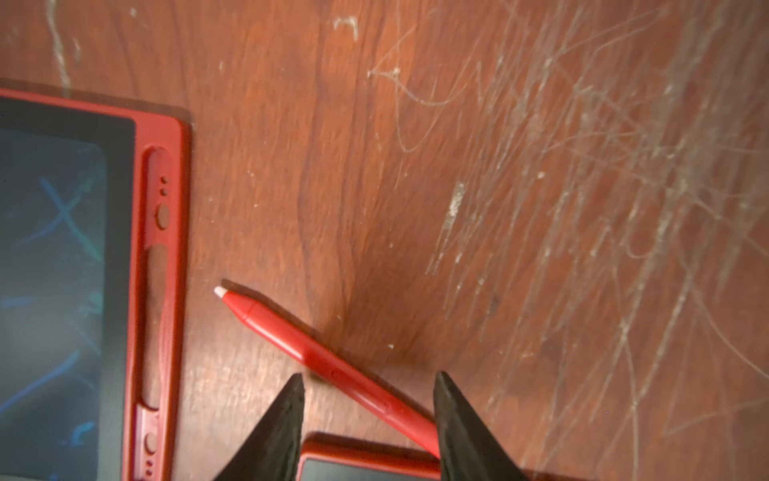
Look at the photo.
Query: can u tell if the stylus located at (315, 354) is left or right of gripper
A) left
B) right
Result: A
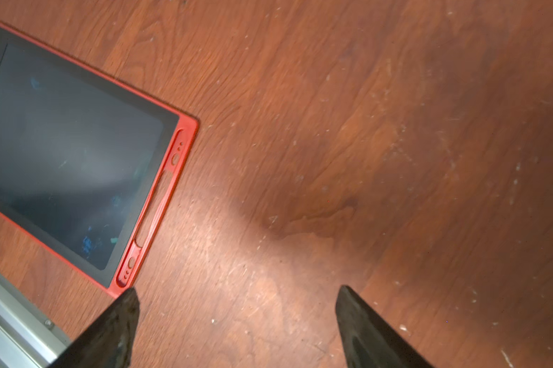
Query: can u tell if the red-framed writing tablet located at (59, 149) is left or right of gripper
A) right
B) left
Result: B
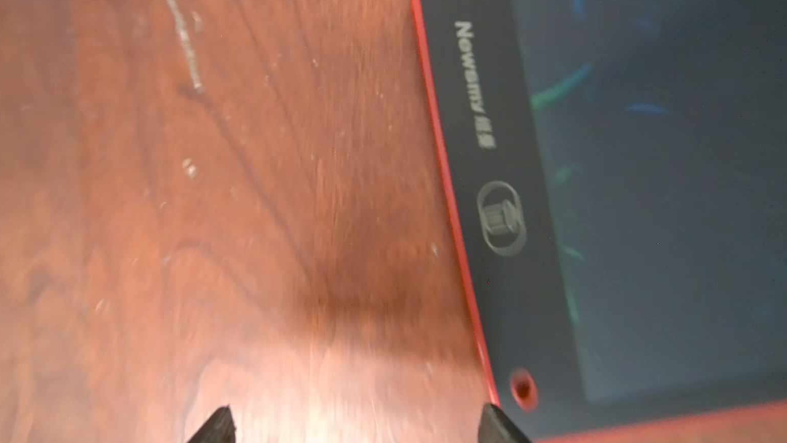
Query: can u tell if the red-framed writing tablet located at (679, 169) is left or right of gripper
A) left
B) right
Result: B
